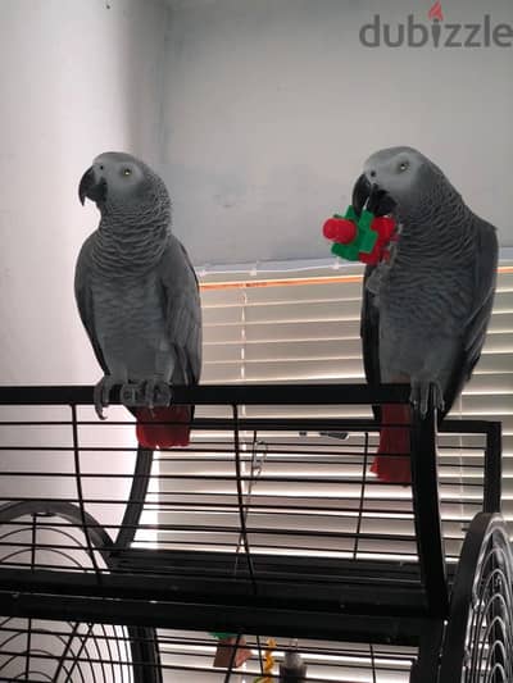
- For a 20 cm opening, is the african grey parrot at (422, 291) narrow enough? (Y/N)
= Y
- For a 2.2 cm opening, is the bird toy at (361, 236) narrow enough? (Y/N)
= N
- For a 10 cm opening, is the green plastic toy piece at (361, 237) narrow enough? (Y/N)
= Y
